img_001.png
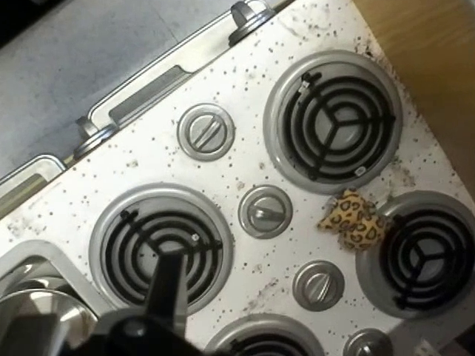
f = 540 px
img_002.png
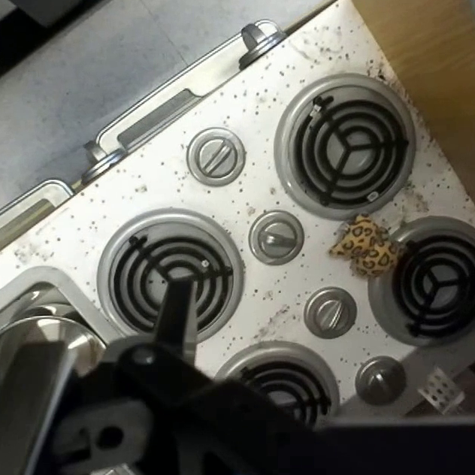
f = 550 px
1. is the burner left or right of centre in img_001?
right
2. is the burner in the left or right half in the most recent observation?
right
